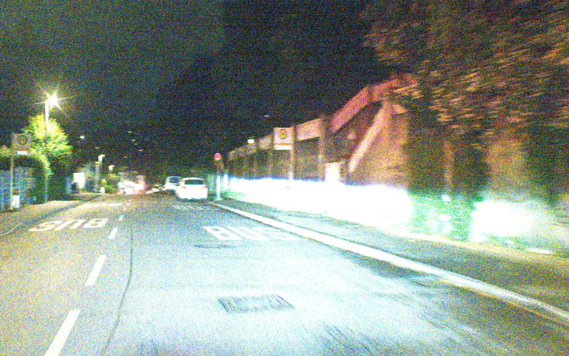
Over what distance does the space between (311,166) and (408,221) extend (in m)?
8.02

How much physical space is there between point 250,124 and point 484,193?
41.2 meters

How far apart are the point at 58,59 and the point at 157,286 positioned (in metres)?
41.4

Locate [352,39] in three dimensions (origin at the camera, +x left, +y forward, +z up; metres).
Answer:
(-2.65, 21.40, 5.13)

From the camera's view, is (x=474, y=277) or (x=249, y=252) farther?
(x=249, y=252)

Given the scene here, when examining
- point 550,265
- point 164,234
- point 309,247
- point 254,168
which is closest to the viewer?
point 550,265

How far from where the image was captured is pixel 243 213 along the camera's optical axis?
24.2m

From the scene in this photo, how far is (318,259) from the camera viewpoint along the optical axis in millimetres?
10249

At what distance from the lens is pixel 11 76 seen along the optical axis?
41.8 m

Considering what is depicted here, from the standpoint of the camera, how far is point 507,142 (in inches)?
440

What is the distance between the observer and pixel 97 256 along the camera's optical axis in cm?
1080

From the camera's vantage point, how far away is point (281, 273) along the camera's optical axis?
8680 millimetres

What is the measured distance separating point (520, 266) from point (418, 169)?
17.4 ft

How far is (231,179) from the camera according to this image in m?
41.1

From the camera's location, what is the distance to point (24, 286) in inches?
313

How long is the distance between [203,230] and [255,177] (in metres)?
16.1

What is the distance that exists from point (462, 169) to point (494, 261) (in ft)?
11.8

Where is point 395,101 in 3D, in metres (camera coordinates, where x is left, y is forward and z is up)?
(-2.69, 13.37, 1.76)

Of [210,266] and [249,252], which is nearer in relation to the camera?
[210,266]

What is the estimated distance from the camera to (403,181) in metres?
15.0

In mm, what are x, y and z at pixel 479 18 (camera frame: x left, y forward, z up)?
(-3324, 9386, 2592)

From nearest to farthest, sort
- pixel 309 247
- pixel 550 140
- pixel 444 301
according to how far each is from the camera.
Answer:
pixel 444 301 → pixel 550 140 → pixel 309 247

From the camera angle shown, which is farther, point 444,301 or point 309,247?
point 309,247
